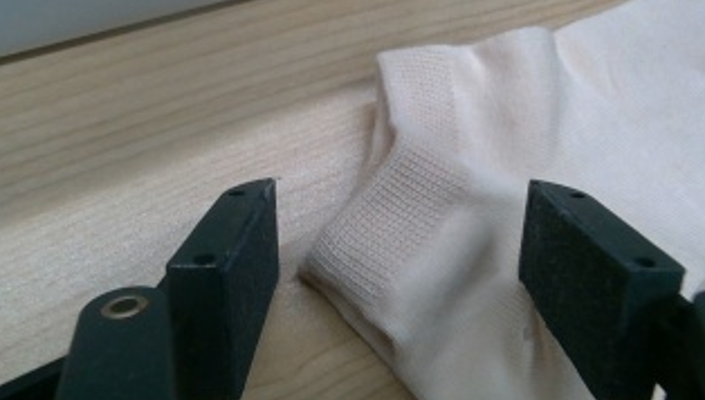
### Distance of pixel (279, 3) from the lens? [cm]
That's 14.8 cm.

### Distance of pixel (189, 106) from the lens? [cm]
That's 12.7 cm.

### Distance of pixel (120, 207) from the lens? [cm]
That's 11.2 cm.

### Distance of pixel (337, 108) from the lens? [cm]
That's 13.3 cm.

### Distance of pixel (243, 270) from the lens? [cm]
That's 6.8 cm.

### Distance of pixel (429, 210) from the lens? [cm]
That's 9.7 cm.

